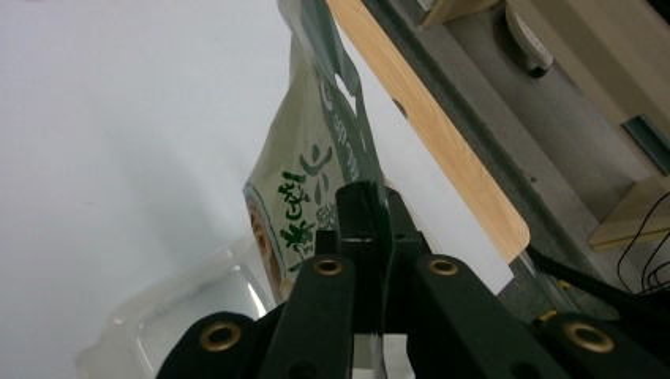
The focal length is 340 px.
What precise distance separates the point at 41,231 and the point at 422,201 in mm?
359

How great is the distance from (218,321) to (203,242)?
26.4 centimetres

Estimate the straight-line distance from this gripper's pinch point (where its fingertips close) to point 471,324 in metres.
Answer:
0.062

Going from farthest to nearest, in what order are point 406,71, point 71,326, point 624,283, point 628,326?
point 624,283 → point 628,326 → point 406,71 → point 71,326

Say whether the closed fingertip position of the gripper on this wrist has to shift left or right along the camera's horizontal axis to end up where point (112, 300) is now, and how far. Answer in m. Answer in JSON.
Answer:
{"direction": "left", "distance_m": 0.181}

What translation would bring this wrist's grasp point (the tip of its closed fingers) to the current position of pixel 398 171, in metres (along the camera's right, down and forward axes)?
(0.068, -0.028, 0.293)

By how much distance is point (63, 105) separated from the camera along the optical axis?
0.308 metres

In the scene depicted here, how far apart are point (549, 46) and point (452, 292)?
4.769 feet

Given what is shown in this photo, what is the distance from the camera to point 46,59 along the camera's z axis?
0.318 metres

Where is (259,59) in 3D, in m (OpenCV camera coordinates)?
(-0.087, -0.153, 0.401)

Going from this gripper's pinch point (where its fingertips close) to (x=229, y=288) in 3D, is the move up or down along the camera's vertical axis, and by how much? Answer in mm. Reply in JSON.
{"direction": "down", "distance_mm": 79}

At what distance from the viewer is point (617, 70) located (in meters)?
1.081

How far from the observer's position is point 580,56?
1141mm

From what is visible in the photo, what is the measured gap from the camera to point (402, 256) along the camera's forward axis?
0.248ft

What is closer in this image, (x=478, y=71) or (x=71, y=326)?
(x=71, y=326)

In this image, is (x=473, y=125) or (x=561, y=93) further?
(x=561, y=93)

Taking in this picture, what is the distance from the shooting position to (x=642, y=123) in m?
1.088

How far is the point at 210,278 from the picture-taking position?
0.294 metres

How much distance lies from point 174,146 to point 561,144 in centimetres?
170.5

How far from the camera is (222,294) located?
0.961 ft

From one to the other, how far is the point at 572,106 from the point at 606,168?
1.114ft

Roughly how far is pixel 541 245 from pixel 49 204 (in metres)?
1.434

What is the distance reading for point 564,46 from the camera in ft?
3.821

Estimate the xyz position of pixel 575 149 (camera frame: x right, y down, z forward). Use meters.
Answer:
(1.112, -0.184, 1.566)

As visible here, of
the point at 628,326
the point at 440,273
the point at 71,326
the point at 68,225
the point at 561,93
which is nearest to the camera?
the point at 440,273

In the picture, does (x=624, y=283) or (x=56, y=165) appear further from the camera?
(x=624, y=283)

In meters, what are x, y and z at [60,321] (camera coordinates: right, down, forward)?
(-0.200, 0.097, 0.250)
